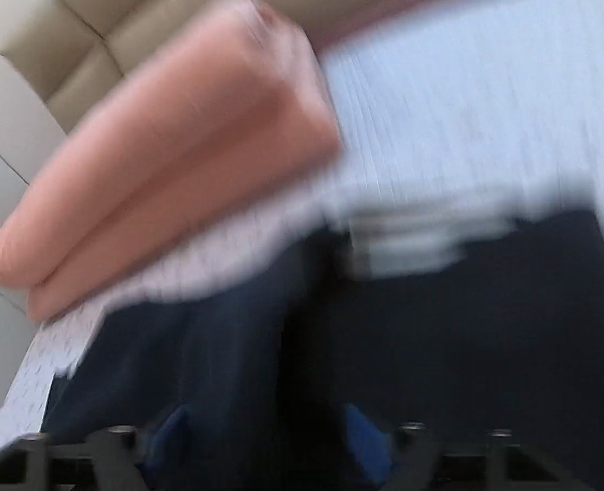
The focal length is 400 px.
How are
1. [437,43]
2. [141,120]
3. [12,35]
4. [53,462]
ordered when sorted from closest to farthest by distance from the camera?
[53,462] < [141,120] < [437,43] < [12,35]

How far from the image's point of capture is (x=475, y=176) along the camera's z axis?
1.026ft

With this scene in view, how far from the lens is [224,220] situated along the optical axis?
1.675 ft

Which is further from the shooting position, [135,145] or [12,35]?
[12,35]

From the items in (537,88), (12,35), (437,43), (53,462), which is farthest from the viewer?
(12,35)

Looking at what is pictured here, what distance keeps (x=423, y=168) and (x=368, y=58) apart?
0.42 meters

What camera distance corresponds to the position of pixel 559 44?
39.7cm

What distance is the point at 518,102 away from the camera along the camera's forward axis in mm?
355

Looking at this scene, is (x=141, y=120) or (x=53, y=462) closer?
(x=53, y=462)

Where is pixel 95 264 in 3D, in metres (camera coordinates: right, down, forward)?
(-0.312, 0.020, 0.557)

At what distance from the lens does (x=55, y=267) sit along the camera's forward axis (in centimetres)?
57.2

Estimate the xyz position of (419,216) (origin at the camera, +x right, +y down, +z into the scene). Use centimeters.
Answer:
(9.1, -2.4, 30.8)

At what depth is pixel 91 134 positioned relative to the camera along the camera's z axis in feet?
1.59

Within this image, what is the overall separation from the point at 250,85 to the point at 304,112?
0.223ft

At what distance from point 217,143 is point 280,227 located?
130 mm

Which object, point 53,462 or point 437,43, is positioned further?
point 437,43

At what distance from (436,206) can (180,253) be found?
34.3 centimetres

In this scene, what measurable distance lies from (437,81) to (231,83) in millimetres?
260

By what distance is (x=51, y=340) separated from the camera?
1.994 feet

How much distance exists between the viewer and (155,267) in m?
0.54

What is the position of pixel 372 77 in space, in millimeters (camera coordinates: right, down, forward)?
(114, -269, 600)

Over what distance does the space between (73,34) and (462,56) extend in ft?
3.17

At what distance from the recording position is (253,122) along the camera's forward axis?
0.44 metres
